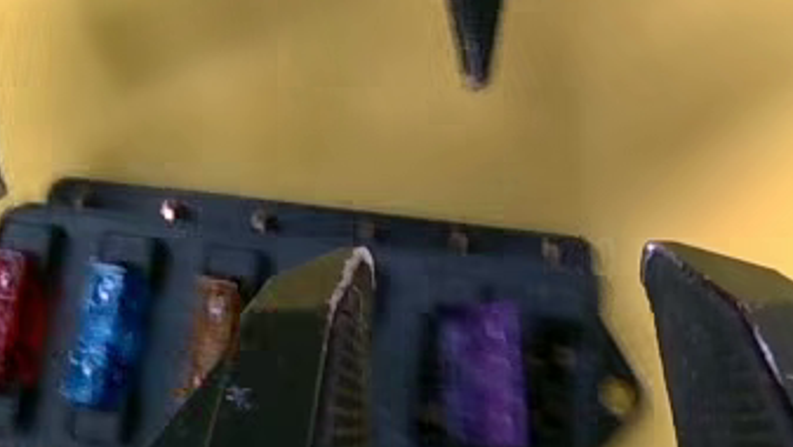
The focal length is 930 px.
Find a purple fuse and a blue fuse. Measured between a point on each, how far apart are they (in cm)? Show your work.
Purple fuse: at (483, 377), depth ≈ 13.4 cm
Blue fuse: at (111, 318), depth ≈ 13.7 cm
Difference in the image plane ≈ 5.6 cm
Depth difference = 13.7 - 13.4 = 0.3 cm
Straight-line distance = √(difference in the image plane² + depth difference²) = √(5.6² + 0.3²) = 5.6 cm
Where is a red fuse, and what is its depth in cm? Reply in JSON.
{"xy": [12, 307], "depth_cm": 13.7}
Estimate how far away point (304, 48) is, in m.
0.168
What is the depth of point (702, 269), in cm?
8.6
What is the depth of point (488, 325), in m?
0.135
